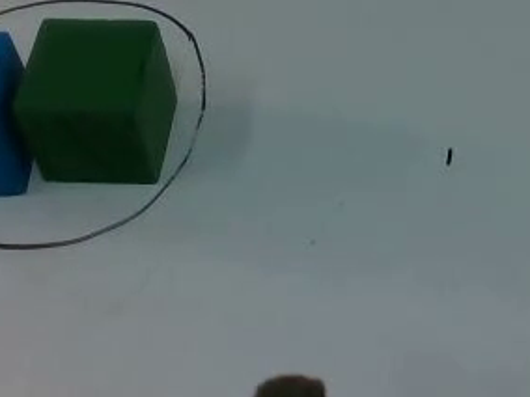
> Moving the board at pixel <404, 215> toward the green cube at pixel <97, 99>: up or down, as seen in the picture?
Up.
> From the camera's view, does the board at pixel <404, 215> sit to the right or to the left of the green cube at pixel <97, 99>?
Right.
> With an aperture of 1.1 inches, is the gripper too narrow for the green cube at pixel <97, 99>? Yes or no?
Yes.
